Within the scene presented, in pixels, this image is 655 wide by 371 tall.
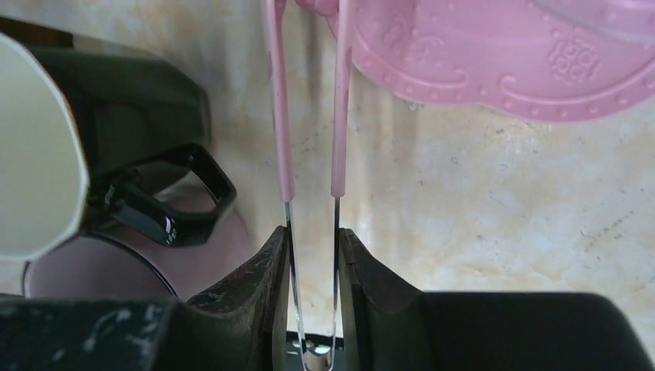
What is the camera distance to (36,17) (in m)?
0.212

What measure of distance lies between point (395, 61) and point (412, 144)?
4.8 centimetres

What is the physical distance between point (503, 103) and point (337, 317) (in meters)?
0.171

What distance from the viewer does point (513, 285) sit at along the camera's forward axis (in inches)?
8.16

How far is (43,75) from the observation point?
10.0cm

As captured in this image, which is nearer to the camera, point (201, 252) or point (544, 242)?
point (201, 252)

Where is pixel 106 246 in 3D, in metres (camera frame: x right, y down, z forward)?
(-0.099, 0.026, 0.148)

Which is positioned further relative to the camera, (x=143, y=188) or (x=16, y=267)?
(x=16, y=267)

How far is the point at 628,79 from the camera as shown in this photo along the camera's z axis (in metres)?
0.153

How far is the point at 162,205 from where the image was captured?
0.123m

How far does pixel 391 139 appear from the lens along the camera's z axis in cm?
19.5

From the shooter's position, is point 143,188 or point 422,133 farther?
point 422,133

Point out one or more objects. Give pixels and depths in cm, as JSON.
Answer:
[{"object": "pink three-tier cake stand", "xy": [503, 69], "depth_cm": 16.8}]

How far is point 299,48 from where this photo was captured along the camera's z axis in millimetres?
190

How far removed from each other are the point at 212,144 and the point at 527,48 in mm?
187

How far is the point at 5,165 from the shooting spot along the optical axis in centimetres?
11.7

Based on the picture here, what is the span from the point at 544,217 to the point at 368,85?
128 mm

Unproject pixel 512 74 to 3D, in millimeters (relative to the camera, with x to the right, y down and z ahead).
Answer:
(93, -57, 167)
